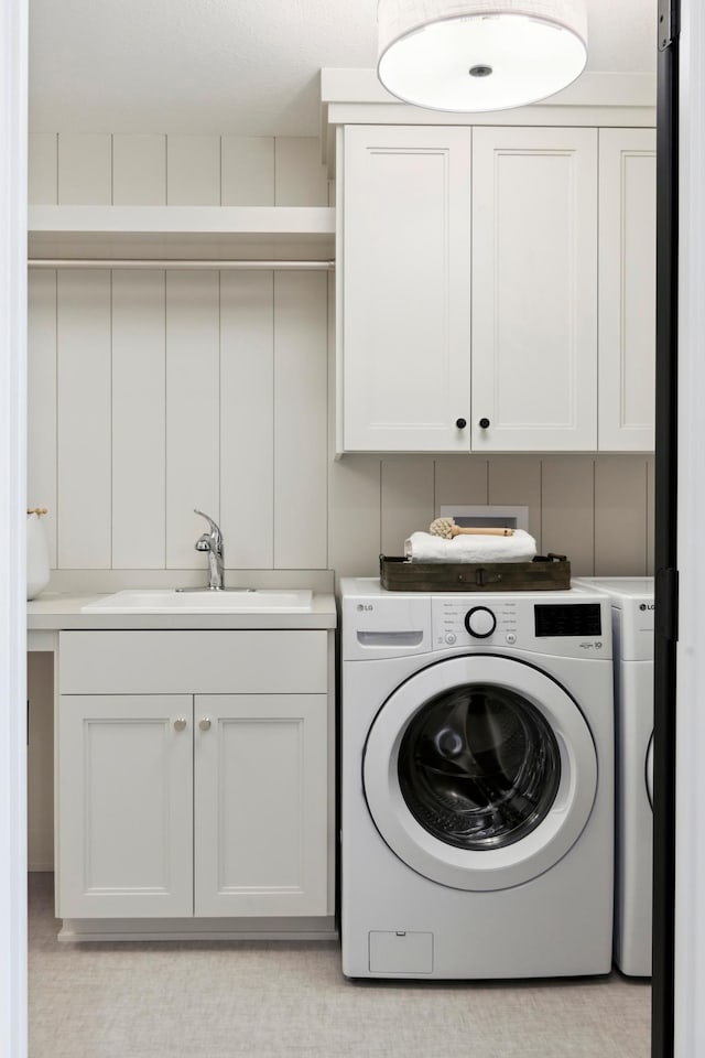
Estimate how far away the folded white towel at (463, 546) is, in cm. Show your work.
Edge pixels: (404, 549), (536, 545)
Physical span ≈ 36.0 cm
Apparent span = √((536 - 404)² + (549 - 545)²) = 132 px
Focal length ≈ 860 px
Distance = focal length · physical span / apparent span = 860 · 36.0 / 132 = 234.5 cm
